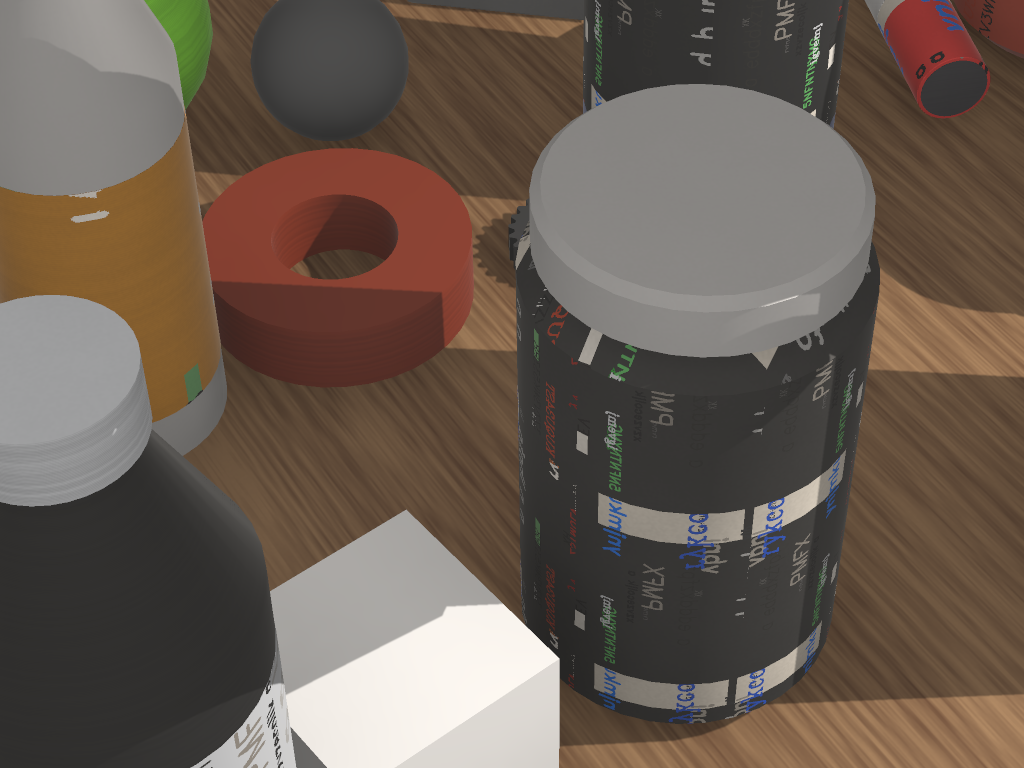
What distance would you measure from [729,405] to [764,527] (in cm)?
3.8

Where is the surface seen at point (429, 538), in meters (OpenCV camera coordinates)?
(-0.017, 0.031, 0.441)

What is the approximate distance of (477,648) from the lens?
1.383 feet

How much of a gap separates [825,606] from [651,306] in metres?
0.109

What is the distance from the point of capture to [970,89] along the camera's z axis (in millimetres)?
603

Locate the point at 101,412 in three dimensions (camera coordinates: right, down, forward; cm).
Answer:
(-5.7, 0.4, 30.6)

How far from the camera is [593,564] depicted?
17.04 inches

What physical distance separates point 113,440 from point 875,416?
26.3cm

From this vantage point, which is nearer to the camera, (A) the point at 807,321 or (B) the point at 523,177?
(A) the point at 807,321

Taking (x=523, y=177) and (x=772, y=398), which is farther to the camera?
(x=523, y=177)

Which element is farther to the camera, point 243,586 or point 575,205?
point 575,205

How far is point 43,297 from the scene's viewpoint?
0.323 metres

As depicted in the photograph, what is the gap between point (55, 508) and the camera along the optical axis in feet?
1.034

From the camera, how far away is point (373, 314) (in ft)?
1.739

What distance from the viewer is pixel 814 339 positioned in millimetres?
394

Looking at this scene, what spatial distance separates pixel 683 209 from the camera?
39.5cm

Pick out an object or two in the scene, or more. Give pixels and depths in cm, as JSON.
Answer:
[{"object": "jar", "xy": [690, 395], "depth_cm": 39.0}]

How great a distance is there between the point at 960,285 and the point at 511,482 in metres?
0.133
